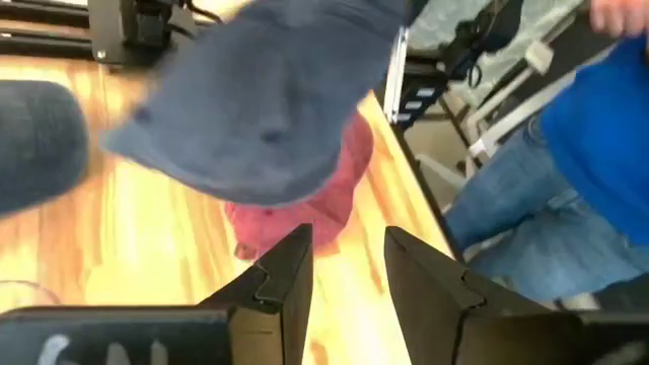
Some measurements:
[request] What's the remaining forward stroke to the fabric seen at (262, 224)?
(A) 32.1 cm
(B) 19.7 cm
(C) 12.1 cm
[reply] B
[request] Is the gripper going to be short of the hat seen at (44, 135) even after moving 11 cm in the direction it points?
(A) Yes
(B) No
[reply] A
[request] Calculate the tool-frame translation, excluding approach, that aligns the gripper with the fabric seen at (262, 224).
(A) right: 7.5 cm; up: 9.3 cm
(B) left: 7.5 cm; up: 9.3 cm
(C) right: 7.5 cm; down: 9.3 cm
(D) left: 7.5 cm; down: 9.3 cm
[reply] D
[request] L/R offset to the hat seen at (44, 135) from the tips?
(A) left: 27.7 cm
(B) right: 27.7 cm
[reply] A
